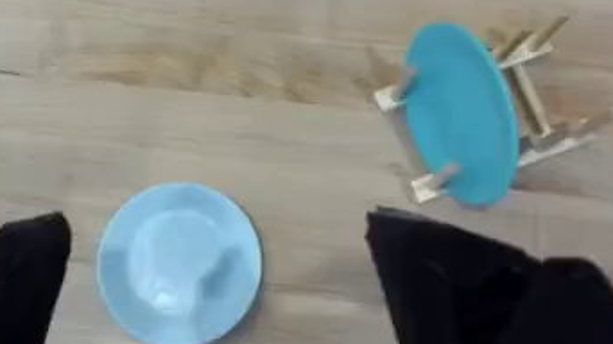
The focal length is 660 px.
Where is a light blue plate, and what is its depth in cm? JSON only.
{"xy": [180, 249], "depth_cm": 45.6}
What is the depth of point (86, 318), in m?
0.46
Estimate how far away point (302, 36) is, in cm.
48.2
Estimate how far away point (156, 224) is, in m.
0.46
